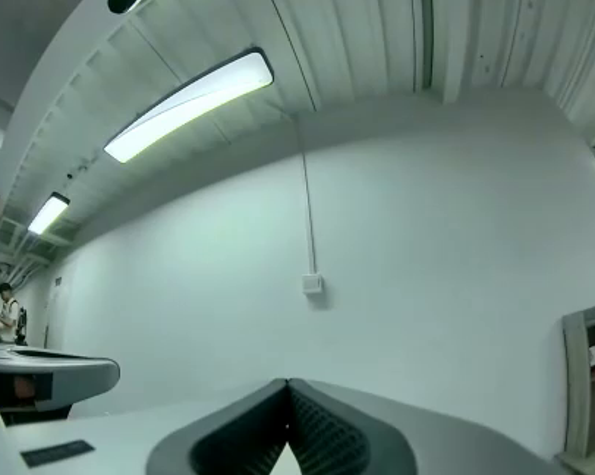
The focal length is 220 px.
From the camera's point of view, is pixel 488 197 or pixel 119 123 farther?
pixel 119 123

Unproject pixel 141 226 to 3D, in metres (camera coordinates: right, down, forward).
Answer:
(-1.354, -0.126, 1.690)

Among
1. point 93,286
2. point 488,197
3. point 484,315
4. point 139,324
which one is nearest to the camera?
point 484,315

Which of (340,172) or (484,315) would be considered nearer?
(484,315)

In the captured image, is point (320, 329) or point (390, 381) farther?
point (320, 329)

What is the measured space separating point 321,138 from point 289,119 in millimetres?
365

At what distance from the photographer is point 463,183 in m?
0.978

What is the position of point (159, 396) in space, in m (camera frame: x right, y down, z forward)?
(-0.850, 0.951, 0.999)

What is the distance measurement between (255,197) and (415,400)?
133.0 centimetres

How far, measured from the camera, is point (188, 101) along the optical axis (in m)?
1.027

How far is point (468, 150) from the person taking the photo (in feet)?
3.427

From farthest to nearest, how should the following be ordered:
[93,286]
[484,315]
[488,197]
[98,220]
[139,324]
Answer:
[98,220]
[93,286]
[139,324]
[488,197]
[484,315]

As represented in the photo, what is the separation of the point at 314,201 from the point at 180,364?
119.7 cm

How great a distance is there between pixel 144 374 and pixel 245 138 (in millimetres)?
1852

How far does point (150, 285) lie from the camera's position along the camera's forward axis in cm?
137.0

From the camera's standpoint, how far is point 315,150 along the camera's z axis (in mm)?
1361

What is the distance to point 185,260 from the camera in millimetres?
1342

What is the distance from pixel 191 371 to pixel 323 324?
2.598 feet

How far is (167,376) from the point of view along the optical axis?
1038 mm

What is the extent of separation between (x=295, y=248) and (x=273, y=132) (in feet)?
3.161

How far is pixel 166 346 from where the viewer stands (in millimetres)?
1124

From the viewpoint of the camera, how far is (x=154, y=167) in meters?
1.827

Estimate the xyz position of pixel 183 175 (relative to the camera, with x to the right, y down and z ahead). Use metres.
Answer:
(-0.958, -0.549, 1.748)
